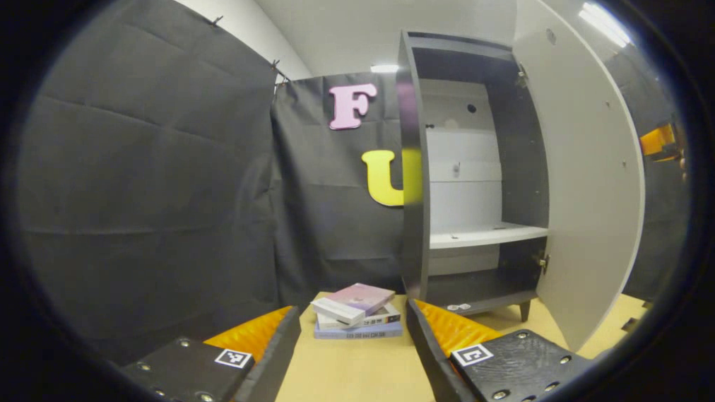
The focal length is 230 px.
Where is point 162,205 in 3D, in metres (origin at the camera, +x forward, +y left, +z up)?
(0.534, 0.637, -0.032)

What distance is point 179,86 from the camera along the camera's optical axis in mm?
554

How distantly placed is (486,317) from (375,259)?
2.017 ft

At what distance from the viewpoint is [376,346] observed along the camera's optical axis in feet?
1.662

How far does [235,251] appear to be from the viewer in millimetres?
862

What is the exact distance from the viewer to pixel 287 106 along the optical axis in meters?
1.250

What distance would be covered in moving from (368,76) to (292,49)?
2.005 metres

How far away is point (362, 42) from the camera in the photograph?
2.240 meters

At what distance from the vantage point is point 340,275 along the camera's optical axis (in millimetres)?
1073

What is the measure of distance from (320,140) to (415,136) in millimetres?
790

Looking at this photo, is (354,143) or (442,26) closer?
(354,143)

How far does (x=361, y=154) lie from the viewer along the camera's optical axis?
1.172m

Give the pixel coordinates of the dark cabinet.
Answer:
[414, 171]

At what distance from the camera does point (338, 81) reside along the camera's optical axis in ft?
4.235

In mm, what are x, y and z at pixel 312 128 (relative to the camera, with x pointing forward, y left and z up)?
(1221, 258, 471)

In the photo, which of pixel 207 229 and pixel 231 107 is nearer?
pixel 207 229

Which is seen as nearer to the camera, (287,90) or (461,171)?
(461,171)

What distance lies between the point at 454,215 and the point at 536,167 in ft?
1.136
